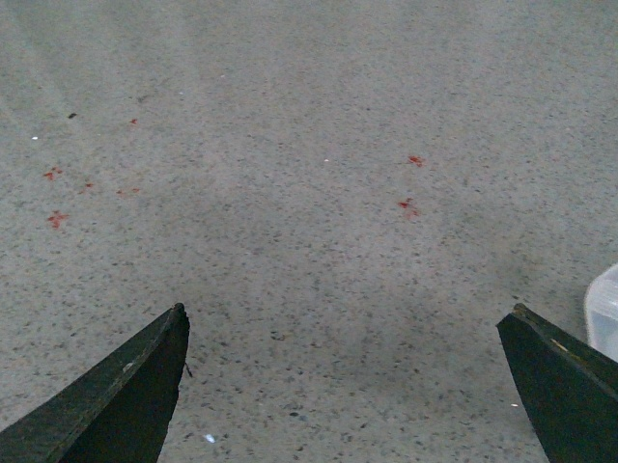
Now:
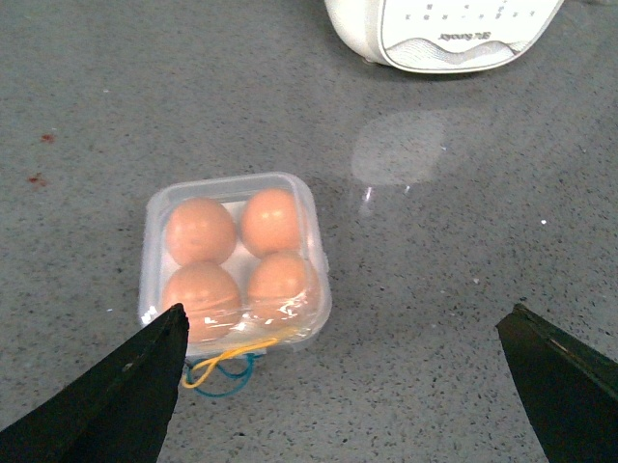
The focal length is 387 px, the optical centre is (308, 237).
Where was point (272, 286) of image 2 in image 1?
out of view
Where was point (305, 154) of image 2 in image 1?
out of view
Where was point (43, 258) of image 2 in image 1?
[425, 304]
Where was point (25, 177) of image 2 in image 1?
[395, 198]
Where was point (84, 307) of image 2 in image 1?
[482, 389]
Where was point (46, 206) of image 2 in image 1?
[422, 241]
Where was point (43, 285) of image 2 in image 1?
[429, 341]
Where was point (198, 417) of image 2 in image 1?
out of view
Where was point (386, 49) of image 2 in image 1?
out of view
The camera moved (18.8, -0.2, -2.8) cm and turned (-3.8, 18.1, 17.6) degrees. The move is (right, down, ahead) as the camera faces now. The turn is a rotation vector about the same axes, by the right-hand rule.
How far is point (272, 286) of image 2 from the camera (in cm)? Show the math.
Match in image 1: out of view, so can't triangulate
Estimated depth ≈ 20.4 cm
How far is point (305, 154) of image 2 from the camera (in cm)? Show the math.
Match in image 1: out of view, so can't triangulate
Estimated depth ≈ 32.8 cm
